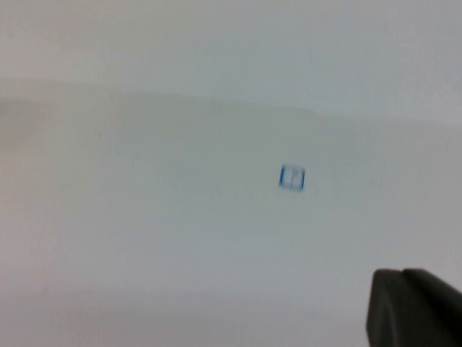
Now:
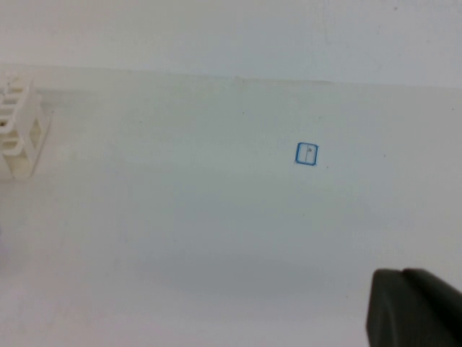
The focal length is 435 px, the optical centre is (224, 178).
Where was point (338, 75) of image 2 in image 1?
[322, 107]
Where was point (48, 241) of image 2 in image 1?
out of view
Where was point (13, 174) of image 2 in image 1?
out of view
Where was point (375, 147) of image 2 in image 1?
[369, 174]
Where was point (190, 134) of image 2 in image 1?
[156, 151]
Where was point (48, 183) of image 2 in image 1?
out of view
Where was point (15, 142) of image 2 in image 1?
out of view
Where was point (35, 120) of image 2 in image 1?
out of view
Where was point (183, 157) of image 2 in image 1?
[147, 173]
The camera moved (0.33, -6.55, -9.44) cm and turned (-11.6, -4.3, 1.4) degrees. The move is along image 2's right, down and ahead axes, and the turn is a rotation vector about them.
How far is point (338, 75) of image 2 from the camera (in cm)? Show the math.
In image 1: (322, 107)
Lens distortion: small
With the camera's turn undone = (322, 107) rotated by (11.6, 4.3, -1.4) degrees = (361, 7)
Disparity in y = 7 − 75 = -68 px
Pixels from centre = 7 − 178 = -171 px
Depth = (focal length × move down − pixels from centre × move ahead) / disparity = (435 × (-6.55) − (-171) × (-9.44)) / (-68) = (-2849.25 − 1614.24) / (-68) = -4463.49 / (-68) = 65.6 cm
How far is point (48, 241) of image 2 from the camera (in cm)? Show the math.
In image 1: out of view, so can't triangulate
Estimated depth ≈ 43.4 cm
